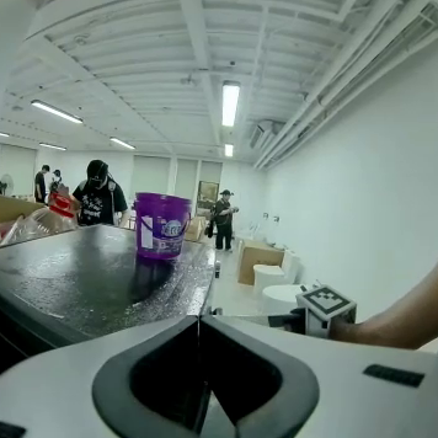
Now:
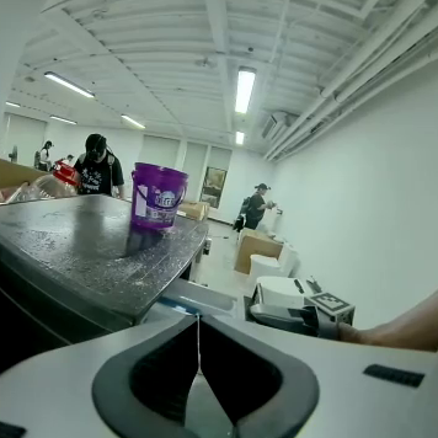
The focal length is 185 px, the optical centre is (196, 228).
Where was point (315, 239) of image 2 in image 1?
[315, 242]
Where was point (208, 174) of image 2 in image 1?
[201, 188]
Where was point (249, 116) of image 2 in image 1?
[236, 128]
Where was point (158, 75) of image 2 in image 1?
[143, 96]
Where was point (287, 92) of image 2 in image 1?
[271, 101]
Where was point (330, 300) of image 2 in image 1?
moved
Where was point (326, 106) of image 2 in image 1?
[311, 111]
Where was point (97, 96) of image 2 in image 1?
[85, 121]
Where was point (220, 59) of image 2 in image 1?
[204, 75]
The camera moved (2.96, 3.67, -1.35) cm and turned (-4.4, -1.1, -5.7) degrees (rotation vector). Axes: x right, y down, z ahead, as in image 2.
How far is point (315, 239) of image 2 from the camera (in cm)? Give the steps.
Match in image 1: (315, 242)
Lens distortion: too large to triangulate
Depth ≈ 214.6 cm
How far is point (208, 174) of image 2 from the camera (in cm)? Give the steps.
Match in image 1: (201, 188)
Lens distortion: small
Without the rotation = (201, 188) rotated by (4.4, 1.1, 5.7) degrees = (209, 174)
Disparity in x = 209 - 208 = 1 px, too small to triangulate
Depth ≈ 459.5 cm
